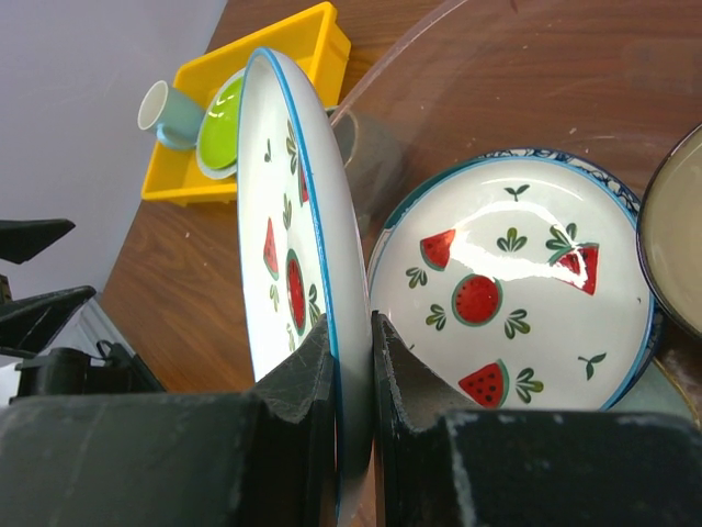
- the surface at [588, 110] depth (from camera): 36cm
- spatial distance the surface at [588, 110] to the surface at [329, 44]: 31cm
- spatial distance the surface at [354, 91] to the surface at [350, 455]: 26cm
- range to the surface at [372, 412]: 11cm
